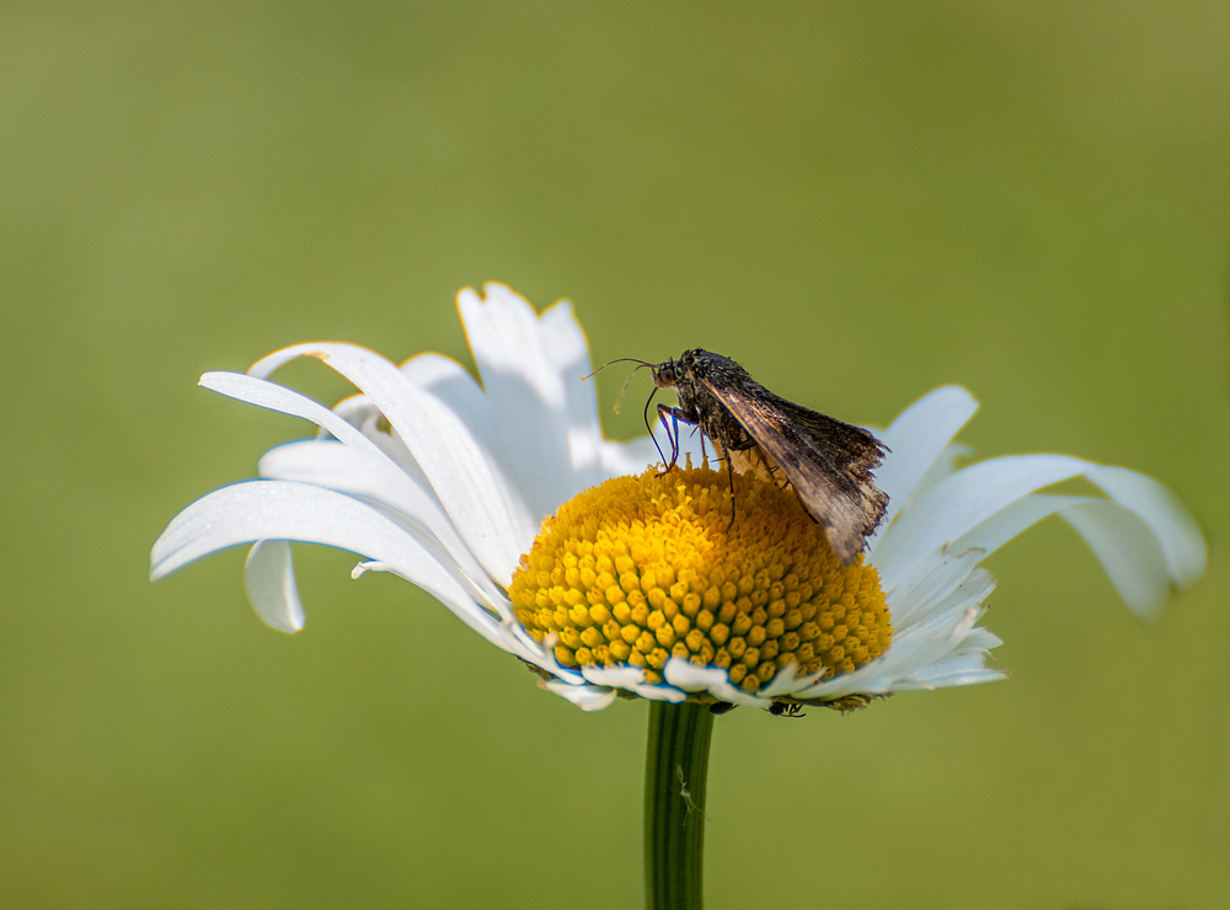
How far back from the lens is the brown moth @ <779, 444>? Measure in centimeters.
4.4 cm.
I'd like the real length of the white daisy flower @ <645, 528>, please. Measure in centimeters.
4.7 cm.
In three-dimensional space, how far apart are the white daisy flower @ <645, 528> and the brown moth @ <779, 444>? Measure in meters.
0.007 m.
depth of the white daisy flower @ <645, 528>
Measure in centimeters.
4.6 cm.
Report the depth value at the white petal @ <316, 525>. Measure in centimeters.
4.3 cm.
